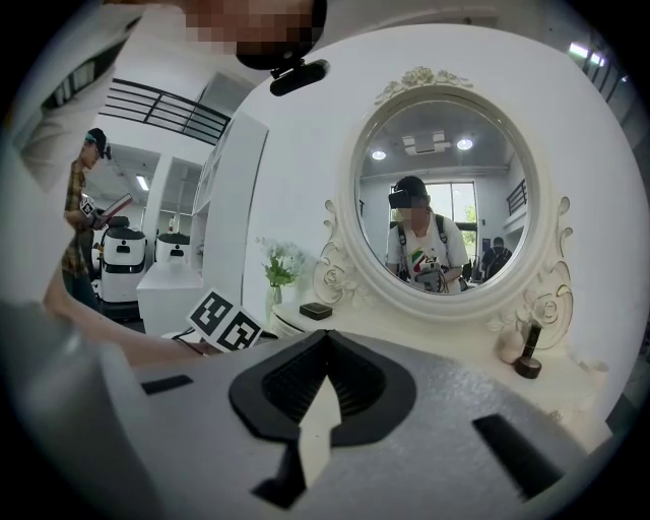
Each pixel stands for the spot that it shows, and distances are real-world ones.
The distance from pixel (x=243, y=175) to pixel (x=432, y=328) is 1.152 m.
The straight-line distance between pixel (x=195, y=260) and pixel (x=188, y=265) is 0.247 m.
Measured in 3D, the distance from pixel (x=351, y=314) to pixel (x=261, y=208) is 0.716 m.
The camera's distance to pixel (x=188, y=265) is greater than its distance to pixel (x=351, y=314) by 0.817 m.
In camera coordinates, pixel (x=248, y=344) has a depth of 0.187 m.
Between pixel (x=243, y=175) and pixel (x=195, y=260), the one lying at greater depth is pixel (x=195, y=260).
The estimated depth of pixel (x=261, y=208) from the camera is 0.784 m.
